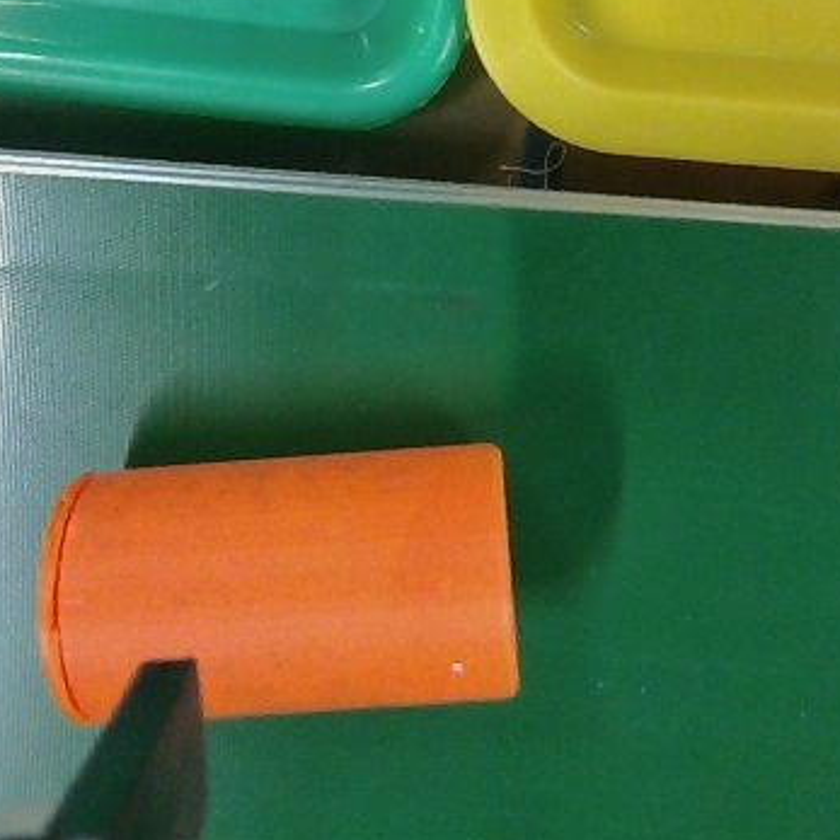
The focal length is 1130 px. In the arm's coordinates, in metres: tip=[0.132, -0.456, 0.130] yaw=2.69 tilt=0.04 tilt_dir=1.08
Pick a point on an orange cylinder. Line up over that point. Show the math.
Orange cylinder: pixel (328, 584)
Spot straight below the gripper: (523, 583)
Error right in the image ~ -0.033 m
Error up in the image ~ 0.001 m
Image right, in the arm's axes = (cos(yaw), sin(yaw)) = (cos(2.69), sin(2.69)) = (-0.900, 0.436)
Image up, in the arm's axes = (-sin(yaw), cos(yaw)) = (-0.436, -0.900)
Move = error right * image right + error up * image up = -0.033 * (-0.900, 0.436) + 0.001 * (-0.436, -0.900) = (0.029, -0.015) m
New position = tip + move = (0.132, -0.456) + (0.029, -0.015) = (0.161, -0.471) m
Distance to move = sqrt(0.029**2 + (-0.015)**2) = 0.033 m
Already lined up (within 0.02 m)? 0.033 >= 0.02, so no
